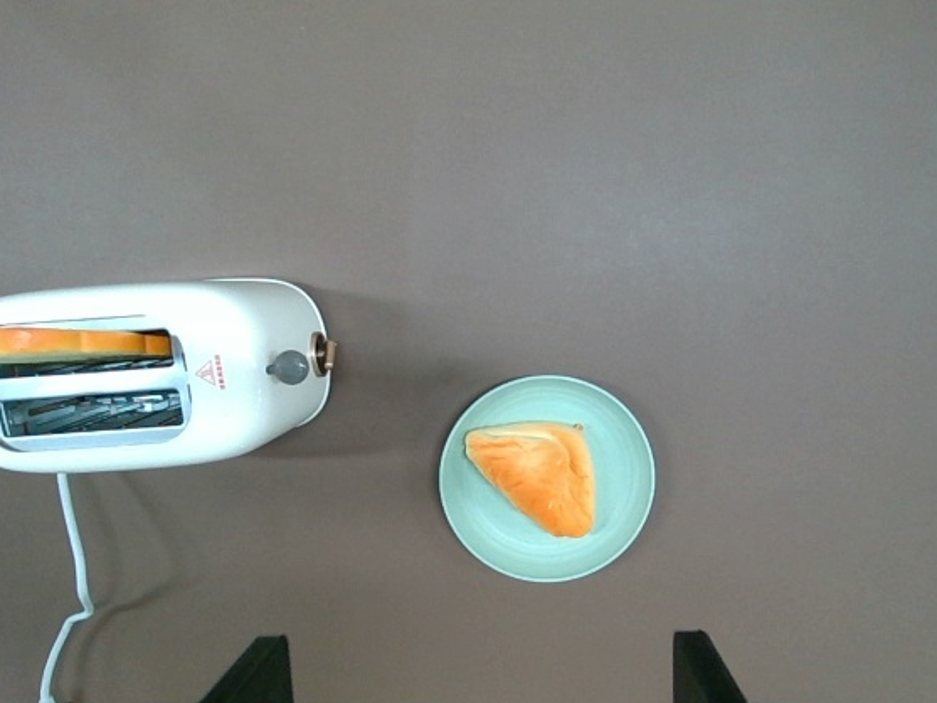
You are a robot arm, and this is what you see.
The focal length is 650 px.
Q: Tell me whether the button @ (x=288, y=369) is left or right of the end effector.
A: left
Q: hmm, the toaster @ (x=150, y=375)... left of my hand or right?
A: left
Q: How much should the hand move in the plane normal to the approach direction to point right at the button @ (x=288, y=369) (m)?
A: 0.161 to the left, then 0.040 up
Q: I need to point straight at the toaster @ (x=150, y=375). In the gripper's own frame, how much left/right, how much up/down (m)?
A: 0.255 to the left, then 0.036 up
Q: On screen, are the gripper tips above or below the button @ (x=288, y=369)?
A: below
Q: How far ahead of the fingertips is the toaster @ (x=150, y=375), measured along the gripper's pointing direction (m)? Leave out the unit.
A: 0.299
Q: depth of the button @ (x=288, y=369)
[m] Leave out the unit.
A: 0.455
